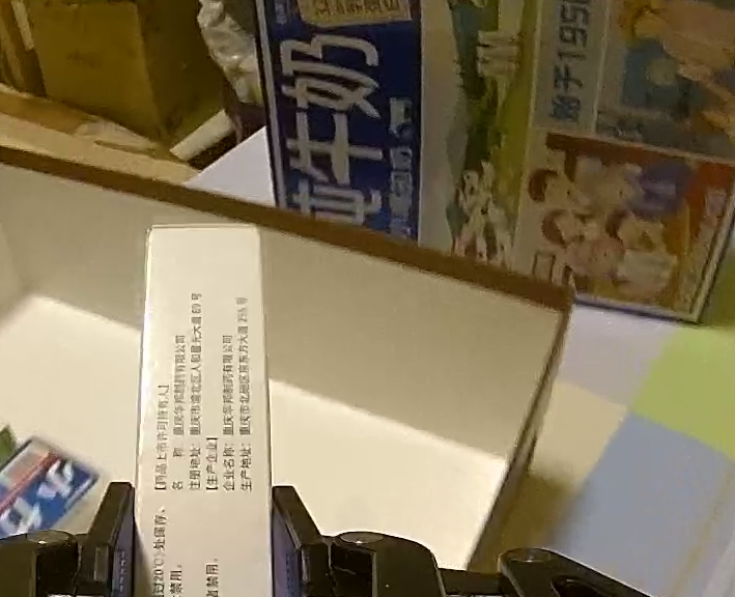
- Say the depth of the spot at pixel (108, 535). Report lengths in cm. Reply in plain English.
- In this image, the depth of the spot at pixel (108, 535) is roughly 10.5 cm.
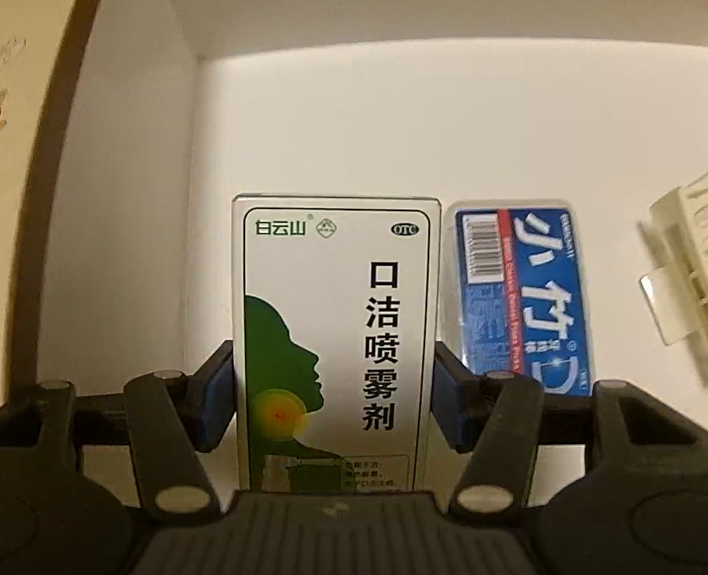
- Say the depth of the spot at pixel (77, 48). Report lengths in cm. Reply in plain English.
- In this image, the depth of the spot at pixel (77, 48) is roughly 12.5 cm.
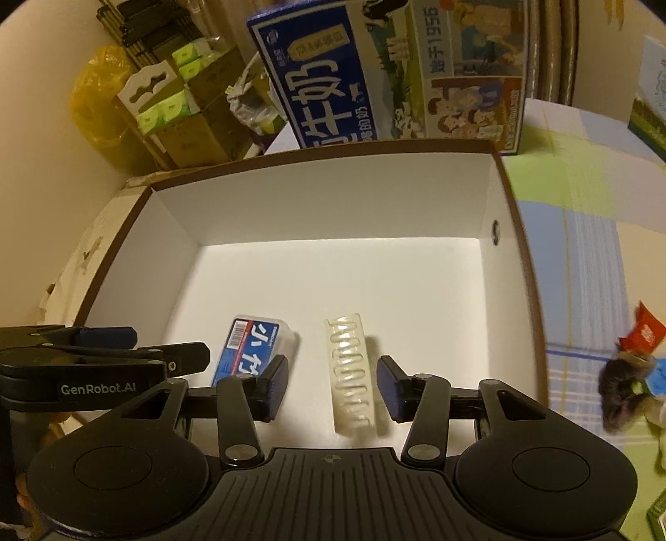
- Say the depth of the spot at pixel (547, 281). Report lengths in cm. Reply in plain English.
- In this image, the depth of the spot at pixel (547, 281) is roughly 24.5 cm.
